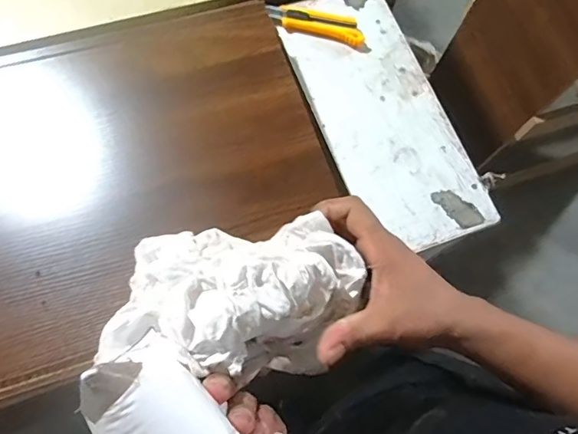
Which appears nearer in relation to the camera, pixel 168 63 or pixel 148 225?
pixel 148 225

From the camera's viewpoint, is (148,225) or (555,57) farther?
(555,57)

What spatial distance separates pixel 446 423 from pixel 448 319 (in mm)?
74

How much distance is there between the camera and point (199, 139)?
21.02 inches

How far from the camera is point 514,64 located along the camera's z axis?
100.2cm

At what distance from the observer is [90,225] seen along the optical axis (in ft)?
1.633

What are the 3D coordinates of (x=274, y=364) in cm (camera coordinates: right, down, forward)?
(-1.0, 10.1, 32.2)

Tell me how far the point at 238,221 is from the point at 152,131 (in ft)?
0.469

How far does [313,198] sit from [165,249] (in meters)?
0.250

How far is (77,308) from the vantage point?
47.1 centimetres

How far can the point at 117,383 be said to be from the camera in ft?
0.699

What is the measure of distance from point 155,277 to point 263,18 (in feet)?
1.413

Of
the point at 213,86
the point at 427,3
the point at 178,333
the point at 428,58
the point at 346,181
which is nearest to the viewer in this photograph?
the point at 178,333

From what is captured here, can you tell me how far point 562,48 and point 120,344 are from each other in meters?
0.952

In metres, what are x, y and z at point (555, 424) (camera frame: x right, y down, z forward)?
(0.144, 0.112, 0.254)

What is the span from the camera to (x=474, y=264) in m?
1.421

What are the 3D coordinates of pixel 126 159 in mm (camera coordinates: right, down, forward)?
(-178, -63, 516)

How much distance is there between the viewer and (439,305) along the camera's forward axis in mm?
317

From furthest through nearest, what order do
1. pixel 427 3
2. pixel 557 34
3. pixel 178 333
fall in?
pixel 427 3, pixel 557 34, pixel 178 333

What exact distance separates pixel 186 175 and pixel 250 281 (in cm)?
27.3

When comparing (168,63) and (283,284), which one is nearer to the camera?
(283,284)

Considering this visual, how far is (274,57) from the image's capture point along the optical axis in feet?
1.885

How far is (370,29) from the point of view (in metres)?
0.702
